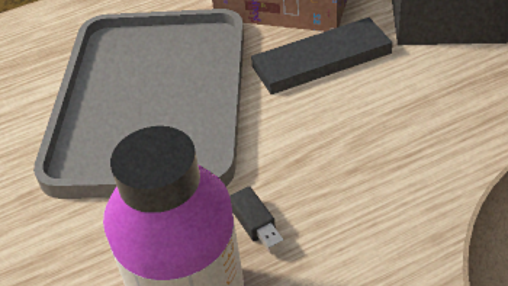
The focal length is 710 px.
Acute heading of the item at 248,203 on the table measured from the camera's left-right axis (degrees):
61
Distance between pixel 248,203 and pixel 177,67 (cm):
12.4
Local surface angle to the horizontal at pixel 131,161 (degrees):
0
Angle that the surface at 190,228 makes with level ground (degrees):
60
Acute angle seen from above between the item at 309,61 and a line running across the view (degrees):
23
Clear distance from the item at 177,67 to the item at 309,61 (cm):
0.6
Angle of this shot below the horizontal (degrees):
46
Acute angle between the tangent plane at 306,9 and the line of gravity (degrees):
0
